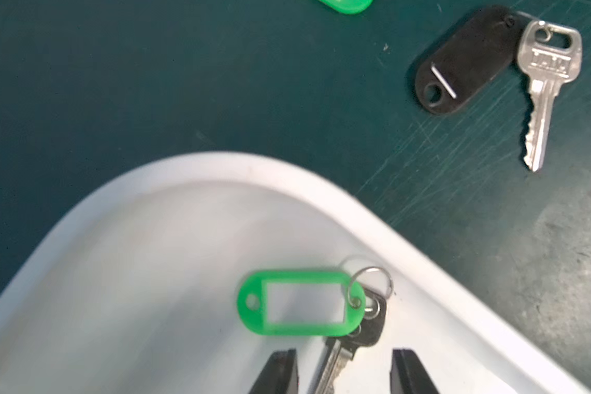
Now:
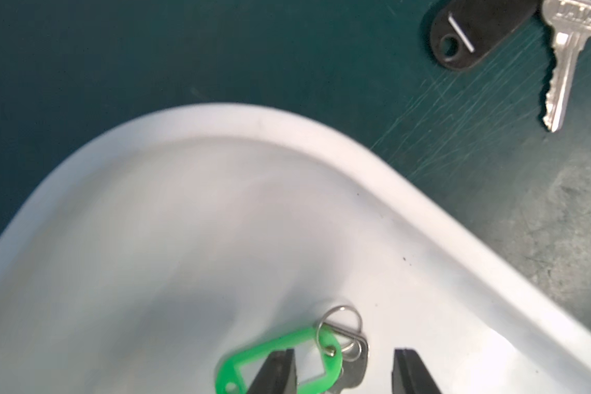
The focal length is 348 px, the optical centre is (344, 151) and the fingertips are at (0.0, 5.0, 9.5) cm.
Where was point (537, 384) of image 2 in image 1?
out of view
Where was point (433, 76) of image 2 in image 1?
[419, 121]
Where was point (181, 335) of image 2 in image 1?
[180, 363]
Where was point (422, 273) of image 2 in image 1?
[413, 307]
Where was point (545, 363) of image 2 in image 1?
out of view
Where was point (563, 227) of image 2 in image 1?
[549, 262]
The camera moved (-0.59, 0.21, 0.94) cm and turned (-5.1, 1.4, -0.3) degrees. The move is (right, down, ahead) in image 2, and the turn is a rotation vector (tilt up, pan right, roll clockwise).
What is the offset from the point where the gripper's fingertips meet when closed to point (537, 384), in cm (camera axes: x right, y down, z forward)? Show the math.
Match in image 1: out of view, so can't triangulate
Estimated depth ~ 12.2 cm
Right of the camera ~ 6.8 cm
Down from the camera ~ 7.6 cm
Offset = (right, down, depth) - fingertips = (6.8, 7.6, 12.2) - (0.0, 5.0, 9.5) = (6.8, 2.6, 2.7) cm
Between the fingers? no
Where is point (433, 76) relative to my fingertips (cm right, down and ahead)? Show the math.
Match in image 1: (419, 121)
Lens distortion: small
Corrected for the turn = (419, 121) rotated by (5.1, -1.4, 0.3) degrees = (411, 90)
Shift in x = 411 - 433 = -22 px
Pixels from centre = 411 - 344 = 67 px
Depth = (focal length * move right - pixels from centre * move ahead) / shift = (348 * (-0.59) - 67 * 0.94) / (-22) = (-205.32 - 62.98) / (-22) = -268.3 / (-22) = 12.2 cm
Right of the camera = (x - centre x) * depth / focal length = (433 - 344) * 12.2 / 348 = 3.1 cm
Down from the camera = (y - centre y) * depth / focal length = (76 - 151) * 12.2 / 348 = -2.6 cm
Offset = (right, down, depth) - fingertips = (3.1, -2.6, 12.2) - (0.0, 5.0, 9.5) = (3.1, -7.6, 2.7) cm
Between the fingers? no
